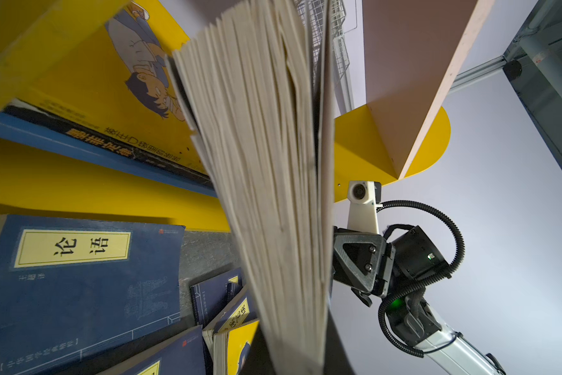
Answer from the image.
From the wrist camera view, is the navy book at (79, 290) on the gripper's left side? Yes.
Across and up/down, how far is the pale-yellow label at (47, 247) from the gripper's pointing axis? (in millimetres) The sideways and vertical offset from the gripper's axis to the pale-yellow label at (47, 247) is 226 mm left and 49 mm down.
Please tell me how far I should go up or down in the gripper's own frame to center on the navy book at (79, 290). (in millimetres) The up/down move of the end effector in its own frame that lines it up with the navy book at (79, 290) is 95 mm down.
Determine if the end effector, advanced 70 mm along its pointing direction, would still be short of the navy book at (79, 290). Yes.
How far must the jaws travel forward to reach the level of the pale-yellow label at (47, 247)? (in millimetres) Approx. 94 mm.
